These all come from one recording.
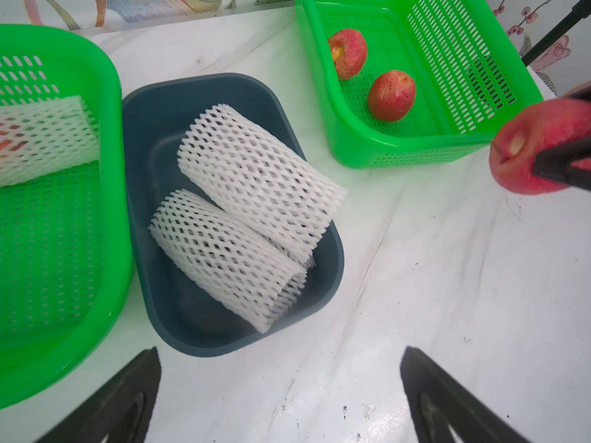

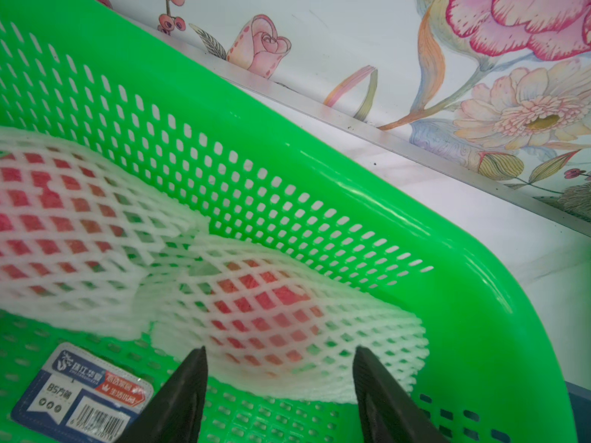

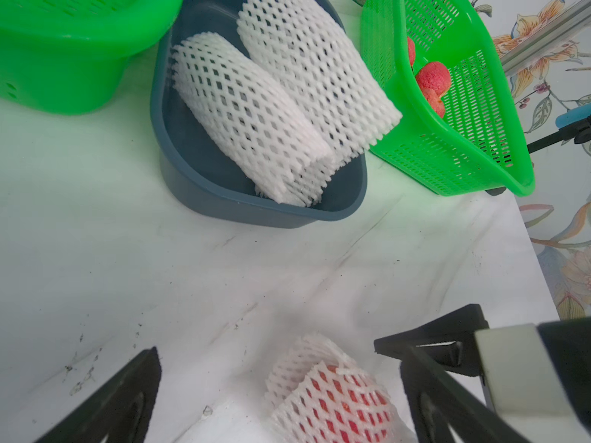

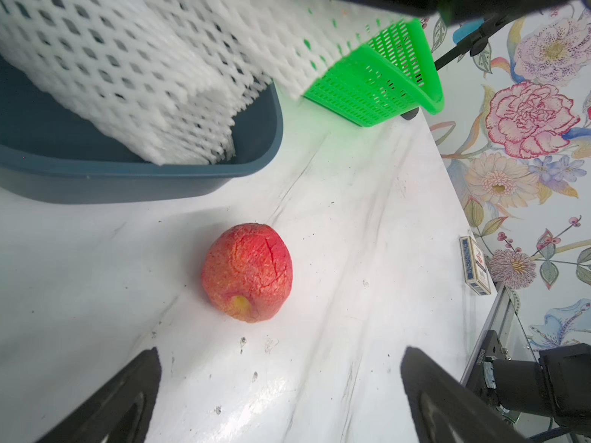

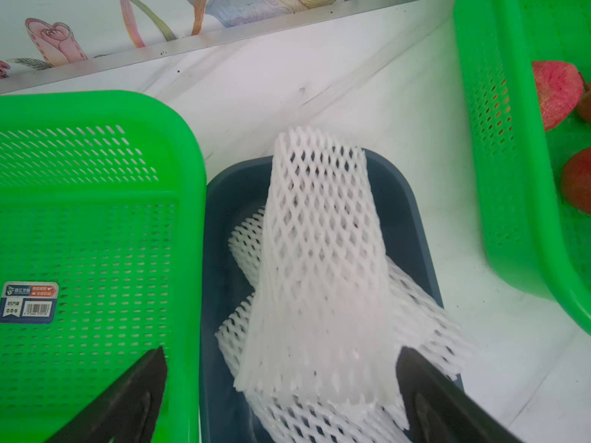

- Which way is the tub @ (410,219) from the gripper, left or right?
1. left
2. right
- 2. right
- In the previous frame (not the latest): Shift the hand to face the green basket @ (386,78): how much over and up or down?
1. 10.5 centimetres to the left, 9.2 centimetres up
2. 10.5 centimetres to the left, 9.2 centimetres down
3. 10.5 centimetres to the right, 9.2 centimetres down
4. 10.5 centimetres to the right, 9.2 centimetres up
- 4. 10.5 centimetres to the right, 9.2 centimetres up
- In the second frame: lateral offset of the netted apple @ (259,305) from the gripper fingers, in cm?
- 1.0 centimetres to the left
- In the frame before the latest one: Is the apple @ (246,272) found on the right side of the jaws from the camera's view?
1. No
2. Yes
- 1. No
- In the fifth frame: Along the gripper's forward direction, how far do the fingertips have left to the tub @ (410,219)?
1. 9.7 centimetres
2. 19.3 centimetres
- 1. 9.7 centimetres
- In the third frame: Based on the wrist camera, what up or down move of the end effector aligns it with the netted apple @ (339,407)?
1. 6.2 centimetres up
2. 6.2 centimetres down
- 2. 6.2 centimetres down
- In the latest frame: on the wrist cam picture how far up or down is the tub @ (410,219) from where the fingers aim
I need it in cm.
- 0.7 centimetres up
